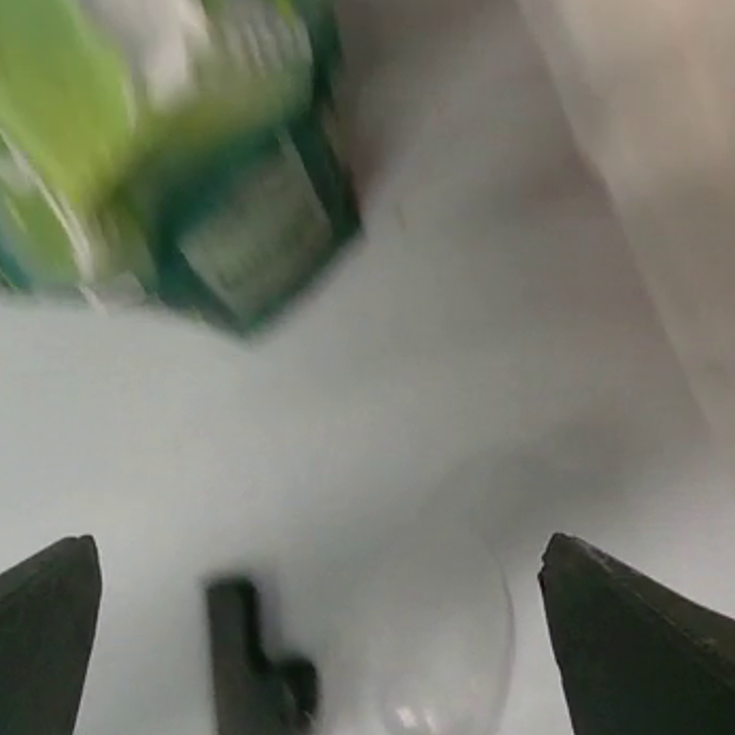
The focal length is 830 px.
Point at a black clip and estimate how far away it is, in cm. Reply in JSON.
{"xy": [262, 699], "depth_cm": 32.5}
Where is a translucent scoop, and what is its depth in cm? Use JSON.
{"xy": [417, 670], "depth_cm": 32.7}
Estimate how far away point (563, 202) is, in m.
0.301
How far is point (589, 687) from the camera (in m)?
0.123
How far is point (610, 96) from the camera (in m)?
0.189
